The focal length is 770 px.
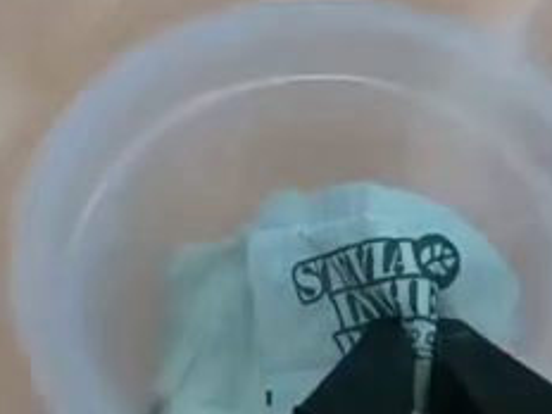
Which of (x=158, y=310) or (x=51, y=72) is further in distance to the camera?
(x=51, y=72)

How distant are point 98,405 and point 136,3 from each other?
0.124 metres

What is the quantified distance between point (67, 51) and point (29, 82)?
0.049 ft

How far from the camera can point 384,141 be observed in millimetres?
212

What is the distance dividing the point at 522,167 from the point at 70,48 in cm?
13.2

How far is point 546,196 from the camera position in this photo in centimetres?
20.6

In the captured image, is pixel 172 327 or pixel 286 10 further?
pixel 286 10

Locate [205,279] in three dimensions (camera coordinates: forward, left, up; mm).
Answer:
(175, 15, -16)

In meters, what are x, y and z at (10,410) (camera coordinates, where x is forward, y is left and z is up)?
(0.168, 0.056, -0.043)

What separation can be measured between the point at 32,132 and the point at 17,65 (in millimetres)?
24

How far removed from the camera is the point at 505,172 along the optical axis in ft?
0.687

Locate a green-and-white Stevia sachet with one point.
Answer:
[372, 281]

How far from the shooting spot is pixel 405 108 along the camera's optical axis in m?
0.218

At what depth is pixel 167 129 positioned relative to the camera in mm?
208

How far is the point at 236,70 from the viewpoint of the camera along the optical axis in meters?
0.219

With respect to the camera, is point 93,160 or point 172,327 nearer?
point 172,327

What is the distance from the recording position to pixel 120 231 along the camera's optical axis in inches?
7.51

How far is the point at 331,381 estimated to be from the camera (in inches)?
3.28
